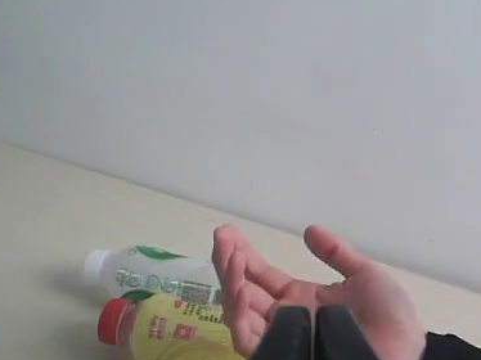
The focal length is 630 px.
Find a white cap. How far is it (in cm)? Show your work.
Location: (95, 259)
Edges: (86, 283), (101, 250)
Span in the image = √((101 − 86)² + (283 − 250)²) = 36 px
Real span ≈ 3.5 cm
Depth = focal length × real span / span in the image = 630 × 3.5 / 36 = 61.2 cm
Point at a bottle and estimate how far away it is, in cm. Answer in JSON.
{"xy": [170, 332], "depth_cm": 53.6}
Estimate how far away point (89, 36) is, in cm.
86.6
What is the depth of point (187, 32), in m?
0.804
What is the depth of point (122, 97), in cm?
88.1
